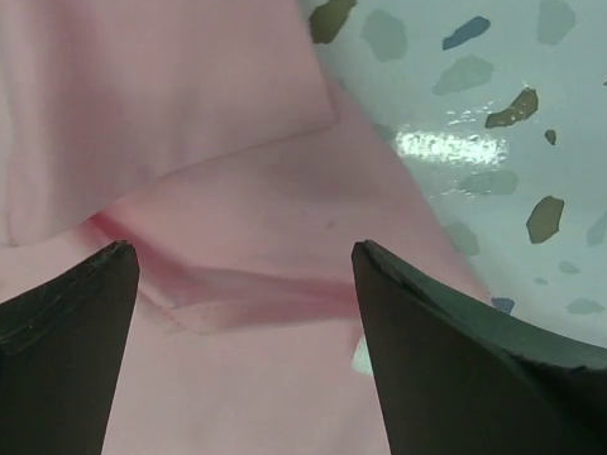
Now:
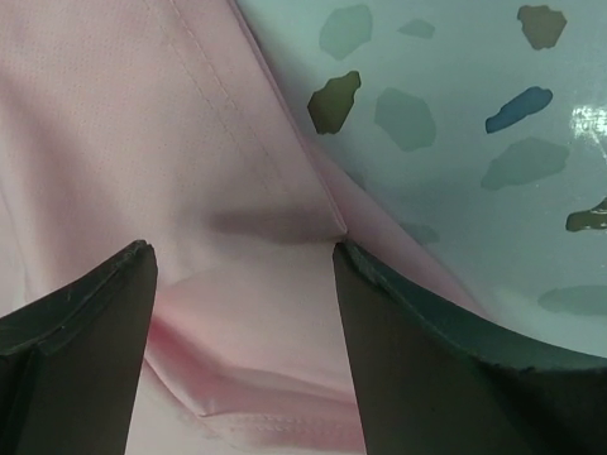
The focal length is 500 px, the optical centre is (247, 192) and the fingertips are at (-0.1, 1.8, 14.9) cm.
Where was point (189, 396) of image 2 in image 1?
[159, 292]
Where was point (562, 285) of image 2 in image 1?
[476, 171]
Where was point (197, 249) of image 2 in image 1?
[194, 138]
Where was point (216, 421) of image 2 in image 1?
[185, 312]
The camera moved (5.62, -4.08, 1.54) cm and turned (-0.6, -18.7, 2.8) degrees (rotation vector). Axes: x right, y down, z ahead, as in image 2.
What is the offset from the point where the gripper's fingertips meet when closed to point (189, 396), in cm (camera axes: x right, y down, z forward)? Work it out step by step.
In image 1: (159, 292)
Lens distortion: small
Without the rotation = (159, 292) rotated by (0.6, 18.7, -2.8) degrees = (328, 286)
Shift in x = 328 − 189 = 139 px
Pixels from centre = 328 − 247 = 81 px
Depth = (focal length × move right − pixels from centre × move ahead) ÷ shift = (500 × 5.62 − 81 × 1.54) ÷ 139 = (2810 − 124.74) ÷ 139 = 2685.26 ÷ 139 = 19.3 cm
Right of the camera = (x − centre x) × depth ÷ focal length = (189 − 247) × 19.3 ÷ 500 = -2.2 cm
Down from the camera = (y − centre y) × depth ÷ focal length = (396 − 192) × 19.3 ÷ 500 = 7.9 cm
From the fingertips = (right, down, depth) − fingertips = (-2.2, 7.9, 19.3) − (-0.1, 1.8, 14.9) = (-2.1, 6.1, 4.4) cm
Would the fingertips close on that exact spot? no
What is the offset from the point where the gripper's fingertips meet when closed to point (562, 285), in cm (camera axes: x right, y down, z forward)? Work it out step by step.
In image 1: (476, 171)
Lens distortion: small
Without the rotation = (476, 171) rotated by (0.6, 18.7, -2.8) degrees = (717, 141)
Shift in x = 717 − 562 = 155 px
Pixels from centre = 717 − 247 = 470 px
Depth = (focal length × move right − pixels from centre × move ahead) ÷ shift = (500 × 5.62 − 470 × 1.54) ÷ 155 = (2810 − 723.8) ÷ 155 = 2086.2 ÷ 155 = 13.5 cm
Right of the camera = (x − centre x) × depth ÷ focal length = (562 − 247) × 13.5 ÷ 500 = 8.5 cm
Down from the camera = (y − centre y) × depth ÷ focal length = (285 − 192) × 13.5 ÷ 500 = 2.5 cm
From the fingertips = (right, down, depth) − fingertips = (8.5, 2.5, 13.5) − (-0.1, 1.8, 14.9) = (8.6, 0.7, -1.4) cm
Would the fingertips close on that exact spot? no
